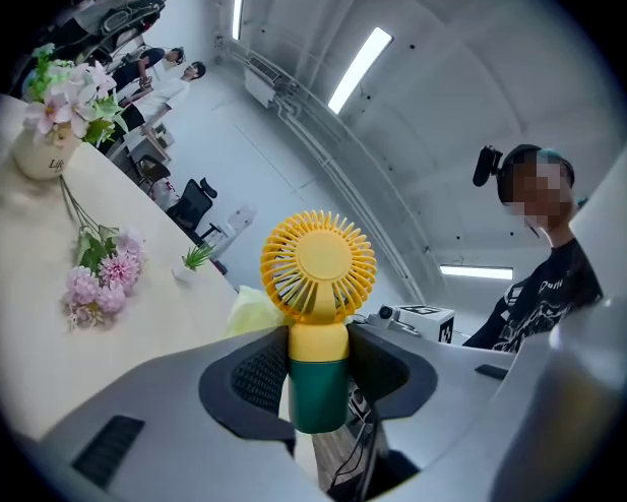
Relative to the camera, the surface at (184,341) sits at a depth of 0.21 metres.
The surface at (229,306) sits 0.49 metres from the camera.
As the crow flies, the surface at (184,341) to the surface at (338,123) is 3.54 metres.
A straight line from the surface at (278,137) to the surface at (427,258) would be 4.45 metres long.
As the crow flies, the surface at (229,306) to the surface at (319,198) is 2.95 metres.
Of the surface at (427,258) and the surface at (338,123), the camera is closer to the surface at (338,123).
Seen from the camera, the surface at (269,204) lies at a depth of 2.74 metres.
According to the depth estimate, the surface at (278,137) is 2.82 metres from the camera.
